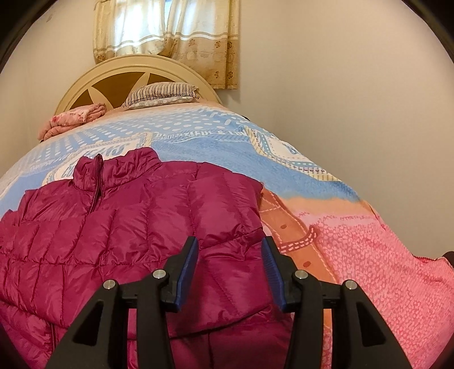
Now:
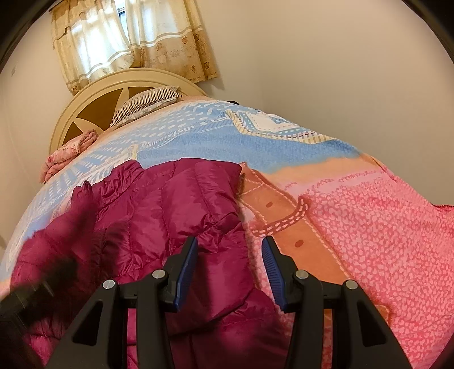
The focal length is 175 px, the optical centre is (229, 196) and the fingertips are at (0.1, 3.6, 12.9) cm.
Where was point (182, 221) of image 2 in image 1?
[213, 225]
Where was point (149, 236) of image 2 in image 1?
[172, 231]
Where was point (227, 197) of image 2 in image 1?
[256, 213]
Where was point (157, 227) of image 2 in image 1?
[183, 224]
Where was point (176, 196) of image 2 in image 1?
[207, 199]
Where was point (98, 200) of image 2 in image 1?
[108, 178]
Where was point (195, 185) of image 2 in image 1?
[227, 194]
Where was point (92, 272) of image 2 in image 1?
[98, 253]
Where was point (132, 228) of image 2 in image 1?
[151, 218]
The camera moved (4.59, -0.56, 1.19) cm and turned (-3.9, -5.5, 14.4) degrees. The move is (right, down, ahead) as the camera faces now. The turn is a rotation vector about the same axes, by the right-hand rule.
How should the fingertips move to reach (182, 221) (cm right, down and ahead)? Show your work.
Same point in image 1: (213, 225)
Lens distortion: small
Without the rotation = (213, 225) rotated by (3.9, 5.5, -14.4) degrees = (236, 214)
Parallax in x = 236 - 182 = 54 px
Pixels from centre = 236 - 229 = 7 px
Depth = (focal length · move right - pixels from centre · move ahead) / parallax = (175 · 4.59 - 7 · 1.19) / 54 = (803.25 - 8.33) / 54 = 794.92 / 54 = 14.7 cm
Right of the camera ≈ -4.1 cm
Down from the camera ≈ 2.2 cm
Offset = (right, down, depth) - fingertips = (-4.1, 2.2, 14.7) - (0.1, 3.6, 12.9) = (-4.2, -1.4, 1.8) cm
Between the fingers? no
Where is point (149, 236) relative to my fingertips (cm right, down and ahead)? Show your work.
Same point in image 1: (172, 231)
Lens distortion: too large to triangulate
Depth by eye ≈ 15.2 cm
Right of the camera ≈ -7.6 cm
Down from the camera ≈ 3.8 cm
Offset = (right, down, depth) - fingertips = (-7.6, 3.8, 15.2) - (0.1, 3.6, 12.9) = (-7.7, 0.2, 2.3) cm
Between the fingers? no
